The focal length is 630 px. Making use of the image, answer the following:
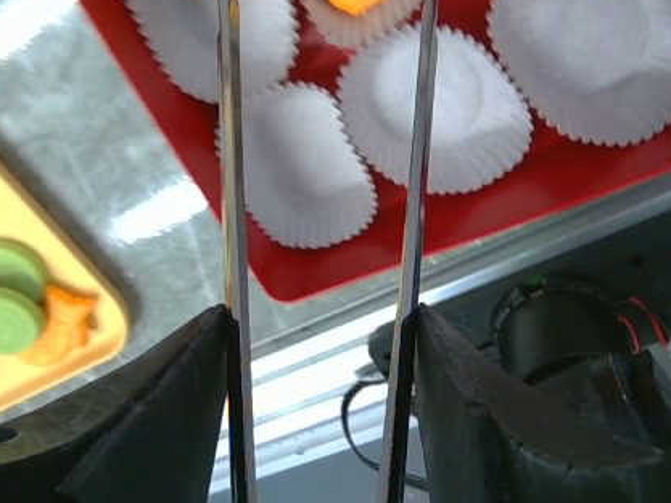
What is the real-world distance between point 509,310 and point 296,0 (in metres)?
0.186

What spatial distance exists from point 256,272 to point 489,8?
148 mm

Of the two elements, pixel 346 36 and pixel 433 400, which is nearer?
pixel 433 400

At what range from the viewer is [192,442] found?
4.49 inches

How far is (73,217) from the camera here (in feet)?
1.140

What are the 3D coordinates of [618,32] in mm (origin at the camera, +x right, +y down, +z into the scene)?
(119, -92, 263)

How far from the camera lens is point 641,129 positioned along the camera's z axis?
0.260 meters

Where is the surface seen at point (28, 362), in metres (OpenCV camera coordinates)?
(-0.184, 0.066, 0.380)

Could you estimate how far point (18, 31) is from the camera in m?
0.296

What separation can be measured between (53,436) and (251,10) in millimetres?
229

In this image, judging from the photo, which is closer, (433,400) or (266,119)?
(433,400)

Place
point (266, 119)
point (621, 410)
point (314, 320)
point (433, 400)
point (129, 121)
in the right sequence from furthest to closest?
1. point (314, 320)
2. point (129, 121)
3. point (266, 119)
4. point (621, 410)
5. point (433, 400)

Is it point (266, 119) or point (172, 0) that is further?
point (266, 119)

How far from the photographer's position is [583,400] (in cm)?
22.5

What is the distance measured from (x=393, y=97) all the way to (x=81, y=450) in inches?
9.30

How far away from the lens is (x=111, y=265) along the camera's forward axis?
1.185 ft

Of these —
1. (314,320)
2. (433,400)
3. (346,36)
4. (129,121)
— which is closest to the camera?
(433,400)

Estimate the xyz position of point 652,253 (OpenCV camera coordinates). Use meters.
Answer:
(0.158, 0.001, 0.313)

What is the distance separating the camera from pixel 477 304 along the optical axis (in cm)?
34.1

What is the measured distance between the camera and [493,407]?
87mm

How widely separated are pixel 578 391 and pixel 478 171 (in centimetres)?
10.7

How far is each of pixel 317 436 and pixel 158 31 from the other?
0.268 metres

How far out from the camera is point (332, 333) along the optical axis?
0.369m
